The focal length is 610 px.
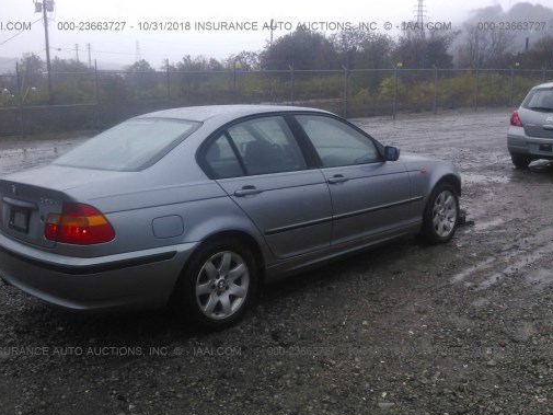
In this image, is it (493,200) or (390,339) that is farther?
(493,200)

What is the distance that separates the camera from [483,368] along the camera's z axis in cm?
377

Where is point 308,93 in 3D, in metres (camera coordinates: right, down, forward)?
(1.34, -4.81, 26.10)

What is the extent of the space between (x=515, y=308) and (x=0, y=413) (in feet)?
11.8

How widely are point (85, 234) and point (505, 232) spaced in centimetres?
495

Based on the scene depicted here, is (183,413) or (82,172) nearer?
(183,413)

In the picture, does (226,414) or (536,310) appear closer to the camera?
(226,414)

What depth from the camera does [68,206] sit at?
3.70 meters

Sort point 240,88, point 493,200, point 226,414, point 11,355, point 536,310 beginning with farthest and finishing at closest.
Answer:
point 240,88, point 493,200, point 536,310, point 11,355, point 226,414

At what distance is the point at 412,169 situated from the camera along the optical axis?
19.2 ft

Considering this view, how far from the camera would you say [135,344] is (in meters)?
4.14

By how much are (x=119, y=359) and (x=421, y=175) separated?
3378 millimetres

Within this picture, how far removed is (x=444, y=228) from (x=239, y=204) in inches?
113

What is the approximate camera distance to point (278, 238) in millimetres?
4593

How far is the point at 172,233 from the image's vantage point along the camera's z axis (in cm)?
392

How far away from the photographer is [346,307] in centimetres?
476

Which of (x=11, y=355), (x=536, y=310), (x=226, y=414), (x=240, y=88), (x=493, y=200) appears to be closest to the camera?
(x=226, y=414)

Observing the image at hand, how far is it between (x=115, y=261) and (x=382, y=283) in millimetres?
2494

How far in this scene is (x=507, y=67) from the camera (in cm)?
3837

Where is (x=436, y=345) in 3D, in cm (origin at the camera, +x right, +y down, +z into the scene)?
(106, 91, 408)

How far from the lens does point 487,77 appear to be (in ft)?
107

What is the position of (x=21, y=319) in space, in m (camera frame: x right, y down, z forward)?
(-1.90, 0.83, 4.52)

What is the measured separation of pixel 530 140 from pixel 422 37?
3151 centimetres
